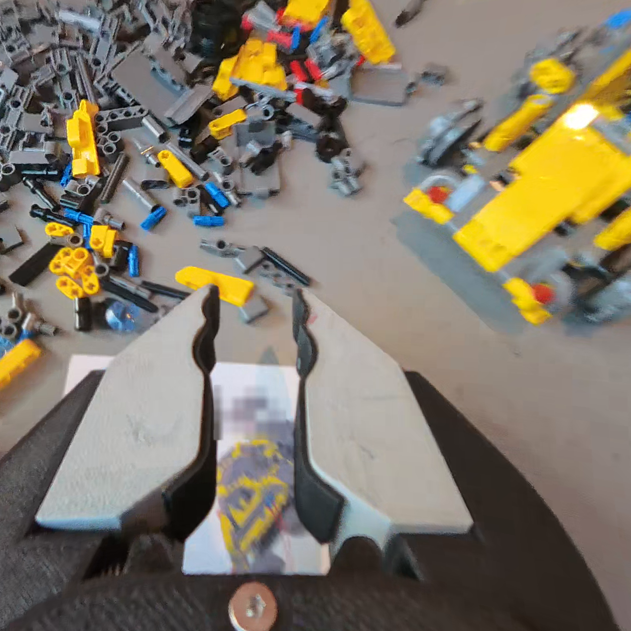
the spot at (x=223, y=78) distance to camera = 24.2 centimetres
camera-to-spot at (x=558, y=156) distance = 19.5 centimetres
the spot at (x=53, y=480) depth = 6.2 centimetres
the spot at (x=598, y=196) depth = 19.6 centimetres
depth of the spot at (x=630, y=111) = 19.6 centimetres
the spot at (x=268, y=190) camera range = 21.5 centimetres
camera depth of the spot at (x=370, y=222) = 23.0 centimetres
